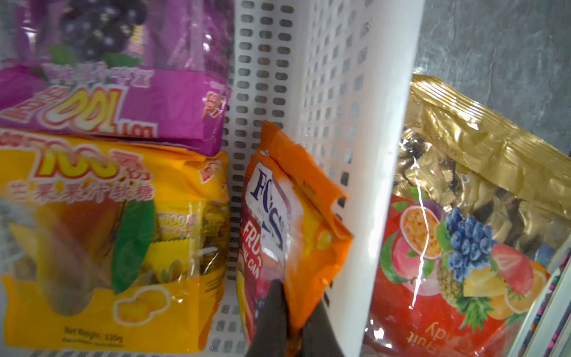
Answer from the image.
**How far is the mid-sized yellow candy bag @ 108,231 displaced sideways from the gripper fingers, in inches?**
4.3 to the left

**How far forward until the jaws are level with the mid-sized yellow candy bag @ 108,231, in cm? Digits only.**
3.2

